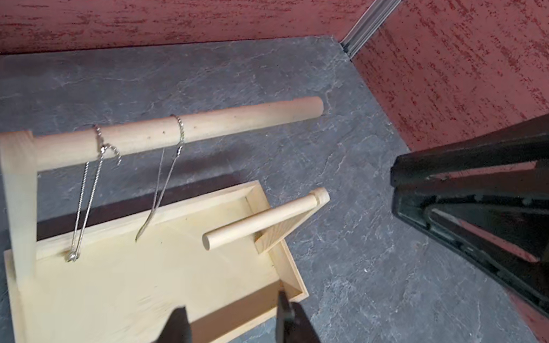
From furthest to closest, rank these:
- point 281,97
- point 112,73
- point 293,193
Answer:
point 281,97, point 293,193, point 112,73

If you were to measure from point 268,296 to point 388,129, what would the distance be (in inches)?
17.63

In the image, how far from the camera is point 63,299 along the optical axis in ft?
1.21

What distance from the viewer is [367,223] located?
2.090 feet

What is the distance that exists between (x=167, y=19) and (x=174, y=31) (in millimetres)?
30

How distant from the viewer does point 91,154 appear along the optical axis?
0.20 metres

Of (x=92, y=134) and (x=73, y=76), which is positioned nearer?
(x=92, y=134)

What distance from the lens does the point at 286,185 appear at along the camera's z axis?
0.58m

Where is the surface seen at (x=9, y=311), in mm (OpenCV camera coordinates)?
(-253, 124, 344)

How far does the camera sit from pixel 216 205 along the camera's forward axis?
1.654ft

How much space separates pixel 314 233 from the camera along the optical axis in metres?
0.57

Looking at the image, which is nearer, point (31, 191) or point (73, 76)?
point (31, 191)

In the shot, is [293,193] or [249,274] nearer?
[249,274]

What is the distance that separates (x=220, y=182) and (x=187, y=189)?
0.05 m

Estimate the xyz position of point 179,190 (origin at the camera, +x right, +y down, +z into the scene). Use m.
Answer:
(-0.129, 0.023, 0.488)

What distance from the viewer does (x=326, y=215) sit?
1.964 ft

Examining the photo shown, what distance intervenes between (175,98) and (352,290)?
1.214 ft

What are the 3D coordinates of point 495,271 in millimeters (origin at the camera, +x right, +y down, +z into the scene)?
(91, 38, 170)

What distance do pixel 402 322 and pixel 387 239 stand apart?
11.5cm

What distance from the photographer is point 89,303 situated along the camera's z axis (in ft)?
1.25

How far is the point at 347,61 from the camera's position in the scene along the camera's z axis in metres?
0.83

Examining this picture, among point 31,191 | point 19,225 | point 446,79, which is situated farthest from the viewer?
point 446,79

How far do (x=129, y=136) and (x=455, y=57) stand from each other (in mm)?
717
